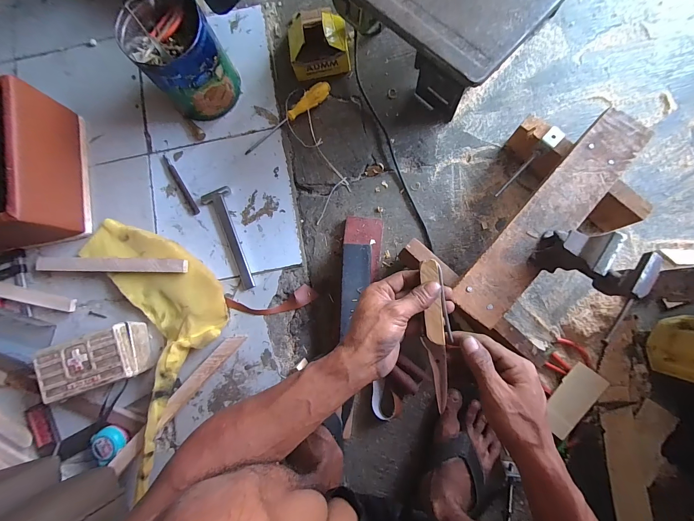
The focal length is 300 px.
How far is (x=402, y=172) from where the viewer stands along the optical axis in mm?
598

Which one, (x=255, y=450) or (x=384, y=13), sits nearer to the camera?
(x=255, y=450)

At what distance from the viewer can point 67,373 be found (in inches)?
19.93

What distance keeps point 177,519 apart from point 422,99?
2.257ft

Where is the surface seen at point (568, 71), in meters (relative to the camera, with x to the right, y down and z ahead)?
(0.437, -0.374, 0.590)

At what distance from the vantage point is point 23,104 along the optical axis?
0.542 metres

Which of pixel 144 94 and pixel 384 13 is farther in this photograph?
pixel 144 94

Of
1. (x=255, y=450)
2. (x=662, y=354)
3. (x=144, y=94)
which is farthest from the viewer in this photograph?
(x=144, y=94)

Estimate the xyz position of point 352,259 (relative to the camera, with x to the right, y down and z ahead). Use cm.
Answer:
(0.9, -0.2, 53.7)

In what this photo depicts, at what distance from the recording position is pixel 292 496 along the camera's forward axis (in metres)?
0.258

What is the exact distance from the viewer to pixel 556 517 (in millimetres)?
285

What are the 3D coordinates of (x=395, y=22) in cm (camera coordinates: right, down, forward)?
(6.1, -29.9, 37.5)

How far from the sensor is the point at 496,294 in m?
0.443

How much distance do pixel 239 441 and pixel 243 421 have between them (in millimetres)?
18

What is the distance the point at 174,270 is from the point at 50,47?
64.8 cm

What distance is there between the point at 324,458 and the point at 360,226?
396mm

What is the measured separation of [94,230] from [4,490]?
440 millimetres

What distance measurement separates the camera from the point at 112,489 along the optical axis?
48.5 cm

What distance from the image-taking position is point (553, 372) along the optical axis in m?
0.532

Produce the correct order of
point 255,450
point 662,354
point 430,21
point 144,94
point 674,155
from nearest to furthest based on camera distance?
point 255,450 → point 430,21 → point 662,354 → point 674,155 → point 144,94

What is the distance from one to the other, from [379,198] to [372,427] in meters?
0.433

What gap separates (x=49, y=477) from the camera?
466 millimetres

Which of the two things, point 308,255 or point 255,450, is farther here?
point 308,255
